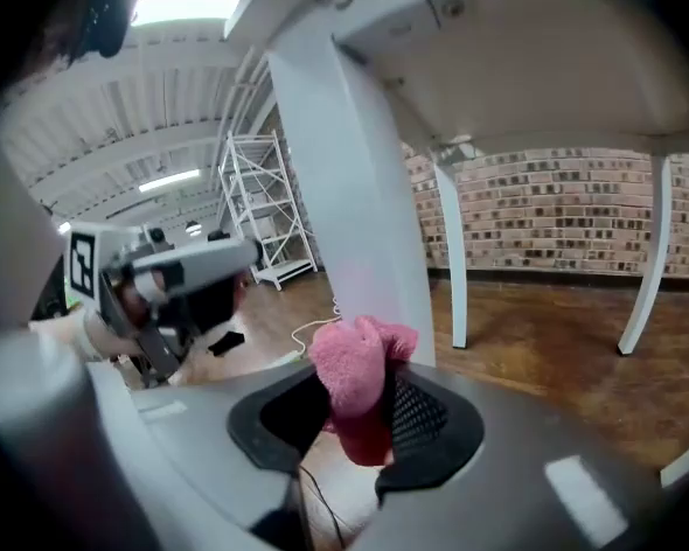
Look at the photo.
(1) What depth does the camera see the pink cloth at (centimetres)? No need to be exact. If it isn't there, say "not visible".
Solution: 8
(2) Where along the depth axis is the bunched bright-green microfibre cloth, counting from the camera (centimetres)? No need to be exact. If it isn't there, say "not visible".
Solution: not visible
